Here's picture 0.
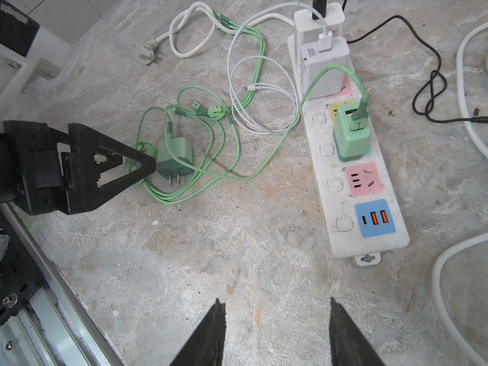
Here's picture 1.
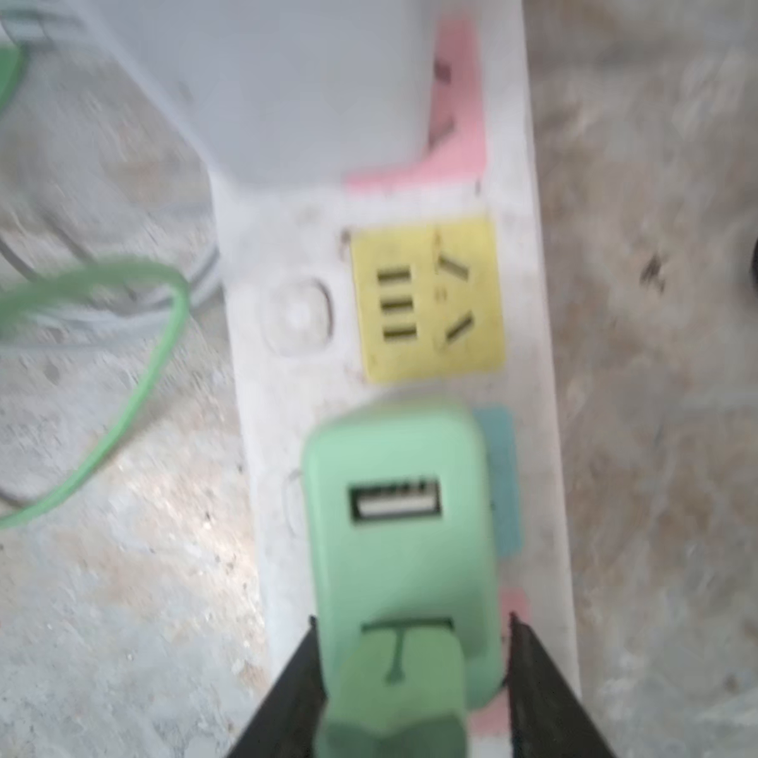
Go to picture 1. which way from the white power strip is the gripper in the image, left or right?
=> right
